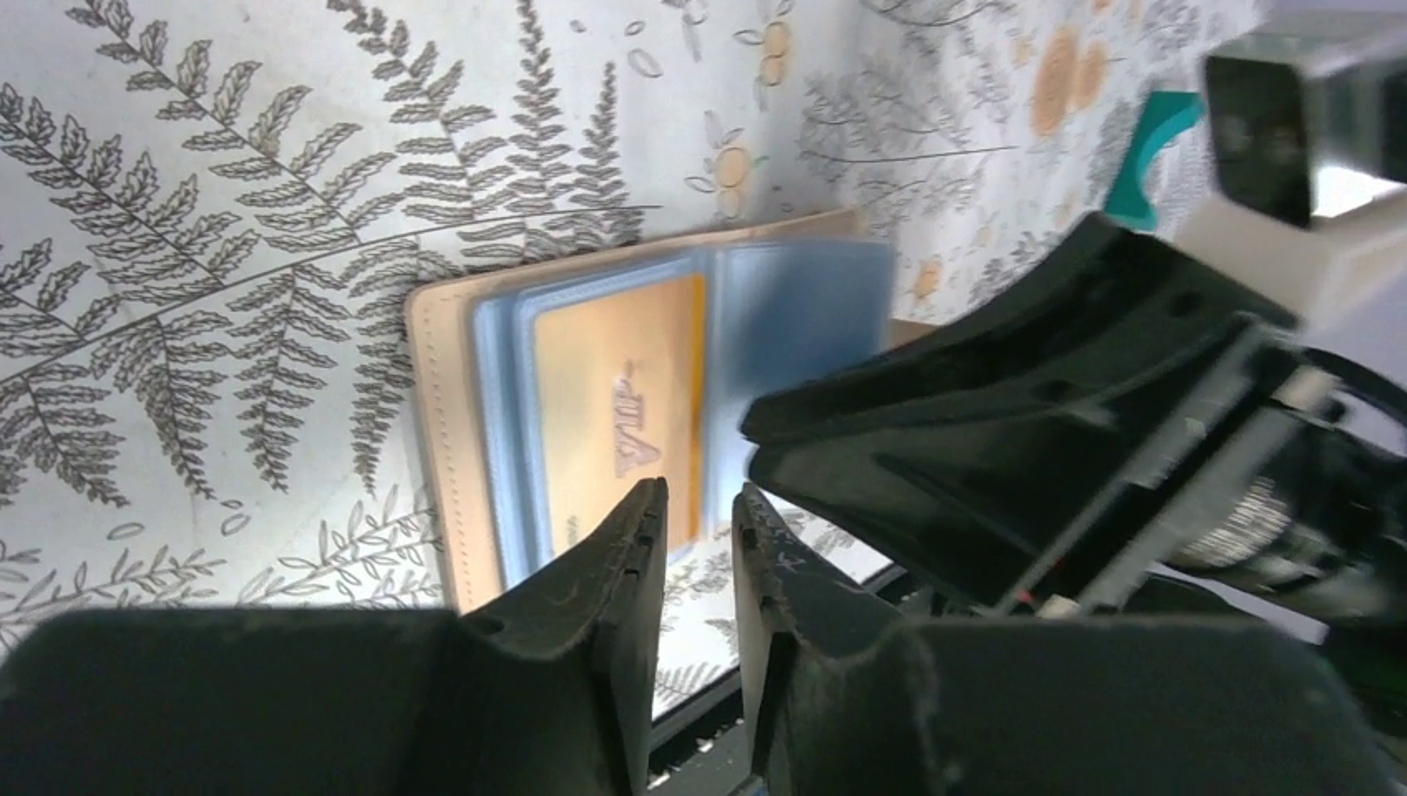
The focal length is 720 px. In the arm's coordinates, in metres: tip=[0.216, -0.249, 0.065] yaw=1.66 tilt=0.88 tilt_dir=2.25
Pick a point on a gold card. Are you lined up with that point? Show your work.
Gold card: at (618, 344)
Where the gripper would land if lowered vertically: (567, 426)
Error right in the picture ≈ 0.017 m
Error up in the picture ≈ 0.018 m
Picture right, in the arm's axes = (cos(yaw), sin(yaw)) = (cos(1.66), sin(1.66)) = (-0.089, 0.996)
Picture up, in the arm's axes = (-sin(yaw), cos(yaw)) = (-0.996, -0.089)
Move = error right · picture right + error up · picture up = 0.017 · (-0.089, 0.996) + 0.018 · (-0.996, -0.089) = (-0.019, 0.015) m
Target = tip + move = (0.216, -0.249) + (-0.019, 0.015) = (0.197, -0.234) m
Distance to move = √((-0.019)² + 0.015²) = 0.024 m
Lined up (within 0.02 m)? 0.024 ≥ 0.02, so no
